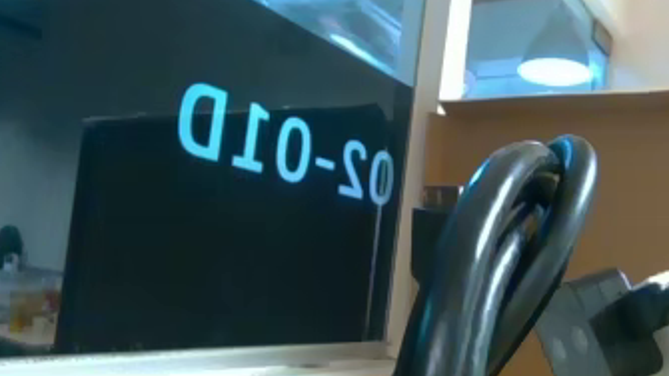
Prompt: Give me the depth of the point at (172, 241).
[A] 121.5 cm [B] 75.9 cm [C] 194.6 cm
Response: B

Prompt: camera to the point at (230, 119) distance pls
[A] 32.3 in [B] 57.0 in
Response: A

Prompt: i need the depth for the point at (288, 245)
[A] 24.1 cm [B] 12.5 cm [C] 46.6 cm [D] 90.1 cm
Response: D

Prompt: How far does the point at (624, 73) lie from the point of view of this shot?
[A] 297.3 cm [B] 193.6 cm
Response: B

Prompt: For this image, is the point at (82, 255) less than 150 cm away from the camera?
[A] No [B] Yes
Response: B

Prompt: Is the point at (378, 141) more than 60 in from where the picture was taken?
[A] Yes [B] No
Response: B

